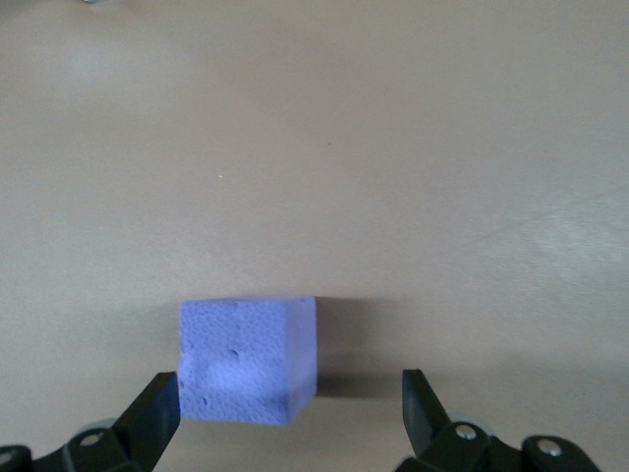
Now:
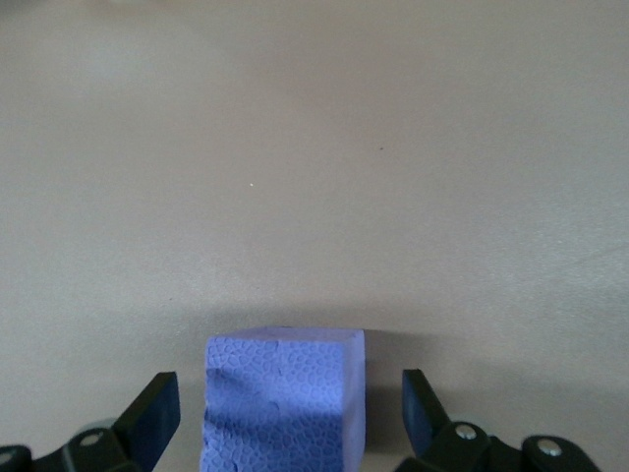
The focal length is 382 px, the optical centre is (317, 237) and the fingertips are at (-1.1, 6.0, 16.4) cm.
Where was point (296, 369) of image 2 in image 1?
[250, 324]
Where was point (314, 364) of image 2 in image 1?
[264, 319]
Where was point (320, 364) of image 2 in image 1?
[269, 319]
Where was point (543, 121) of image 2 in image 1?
[461, 119]
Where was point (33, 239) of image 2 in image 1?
[28, 227]
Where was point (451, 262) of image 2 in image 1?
[385, 238]
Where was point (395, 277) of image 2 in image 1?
[341, 253]
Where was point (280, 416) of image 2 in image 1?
[238, 360]
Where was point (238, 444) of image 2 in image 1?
[207, 384]
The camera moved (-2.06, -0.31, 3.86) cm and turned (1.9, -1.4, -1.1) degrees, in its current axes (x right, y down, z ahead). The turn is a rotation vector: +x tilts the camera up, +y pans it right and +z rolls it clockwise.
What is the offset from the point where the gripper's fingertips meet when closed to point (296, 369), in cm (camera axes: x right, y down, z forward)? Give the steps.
Match in image 1: (250, 324)
Lens distortion: small
Corrected for the turn = (250, 324) rotated by (-1.9, 1.4, 1.1) degrees = (257, 336)
Shift in x = 257 − 296 = -39 px
Pixels from centre = 257 − 317 = -60 px
Depth = (focal length × move right − pixels from centre × move ahead) ÷ shift = (382 × (-2.06) − (-60) × 3.86) ÷ (-39) = (-786.92 − (-231.6)) ÷ (-39) = -555.32 ÷ (-39) = 14.2 cm
Right of the camera = (x − centre x) × depth ÷ focal length = (296 − 317) × 14.2 ÷ 382 = -0.8 cm
Down from the camera = (y − centre y) × depth ÷ focal length = (369 − 237) × 14.2 ÷ 382 = 4.9 cm
Offset = (right, down, depth) − fingertips = (-0.8, 4.9, 14.2) − (-1.1, 6.0, 16.4) = (0.3, -1.1, -2.2) cm
Would the fingertips close on that exact spot? maybe
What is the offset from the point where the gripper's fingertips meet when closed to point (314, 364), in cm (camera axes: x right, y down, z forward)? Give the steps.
Match in image 1: (264, 319)
Lens distortion: small
Corrected for the turn = (264, 319) rotated by (-1.9, 1.4, 1.1) degrees = (271, 331)
Shift in x = 271 − 314 = -43 px
Pixels from centre = 271 − 317 = -46 px
Depth = (focal length × move right − pixels from centre × move ahead) ÷ shift = (382 × (-2.06) − (-46) × 3.86) ÷ (-43) = (-786.92 − (-177.56)) ÷ (-43) = -609.36 ÷ (-43) = 14.2 cm
Right of the camera = (x − centre x) × depth ÷ focal length = (314 − 317) × 14.2 ÷ 382 = -0.1 cm
Down from the camera = (y − centre y) × depth ÷ focal length = (364 − 237) × 14.2 ÷ 382 = 4.7 cm
Offset = (right, down, depth) − fingertips = (-0.1, 4.7, 14.2) − (-1.1, 6.0, 16.4) = (1.0, -1.3, -2.2) cm
Would the fingertips close on that exact spot? maybe
